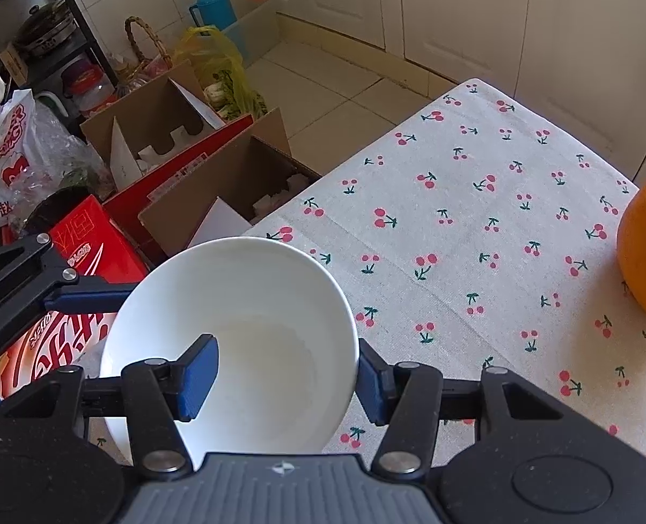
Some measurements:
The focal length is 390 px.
From where the camera is, is the surface at (514, 29) the more distant one compared to the surface at (215, 50)?
No.
Say the depth of the surface at (239, 422).
Around 15.1cm.
In terms of depth, which comes first from the camera: the surface at (302, 95) or the surface at (359, 319)?
The surface at (359, 319).
